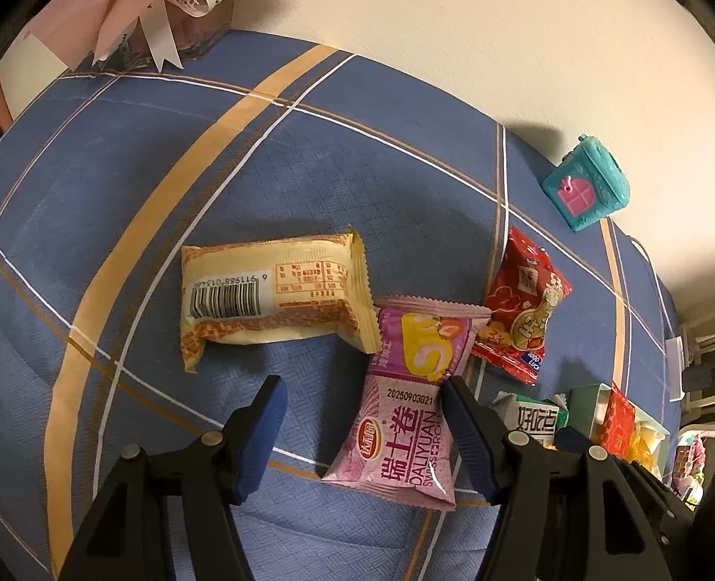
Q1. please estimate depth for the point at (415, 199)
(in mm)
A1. 199 millimeters

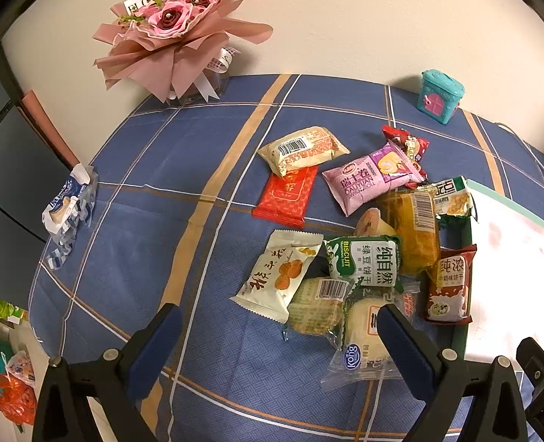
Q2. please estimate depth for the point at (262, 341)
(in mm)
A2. 193 millimeters

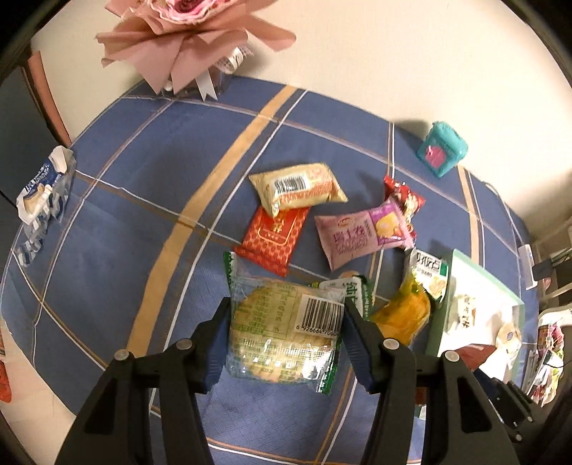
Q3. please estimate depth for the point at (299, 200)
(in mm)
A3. 228 millimeters

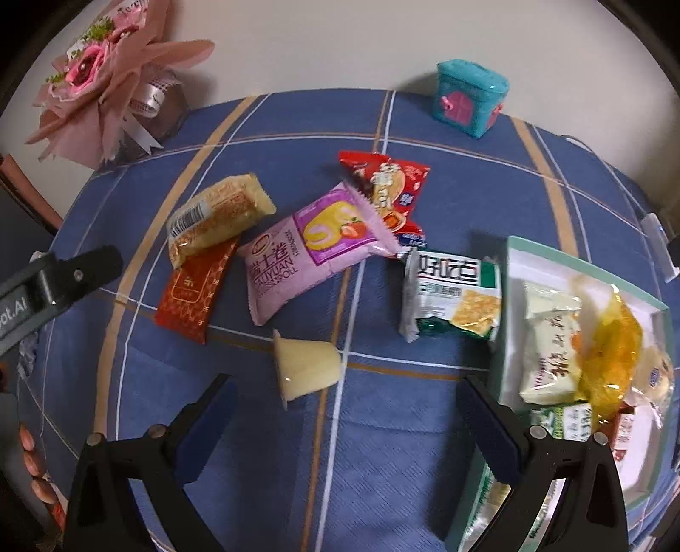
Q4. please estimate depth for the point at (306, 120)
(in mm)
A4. 269 millimeters

